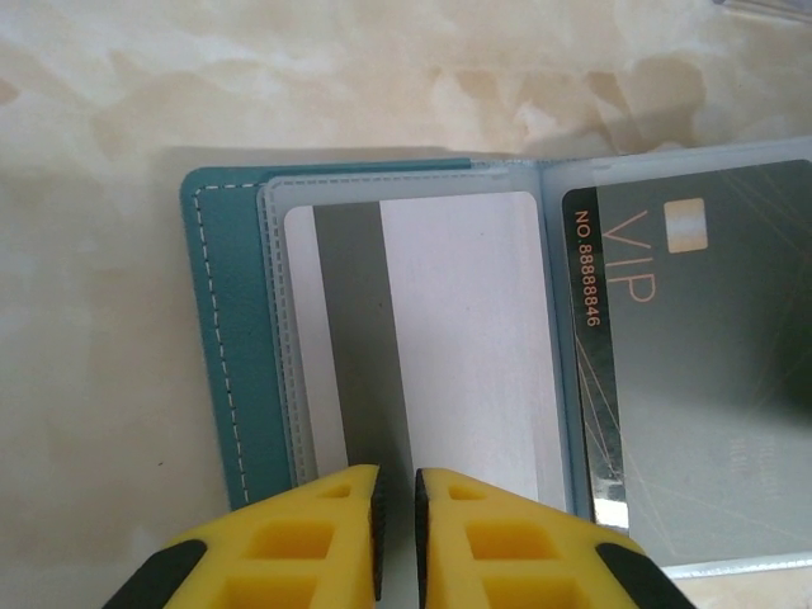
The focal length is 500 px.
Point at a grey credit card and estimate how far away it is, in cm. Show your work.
Location: (692, 265)
Edge pixels: (686, 176), (722, 560)
Apparent size = √((722 − 686)² + (560 − 176)²) = 386 px
Physical size ≈ 8.6 cm
Depth = focal length × physical size / apparent size = 500 × 8.6 / 386 = 11.1 cm
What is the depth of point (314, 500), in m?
0.07
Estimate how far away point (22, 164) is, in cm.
8.5
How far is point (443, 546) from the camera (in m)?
0.06
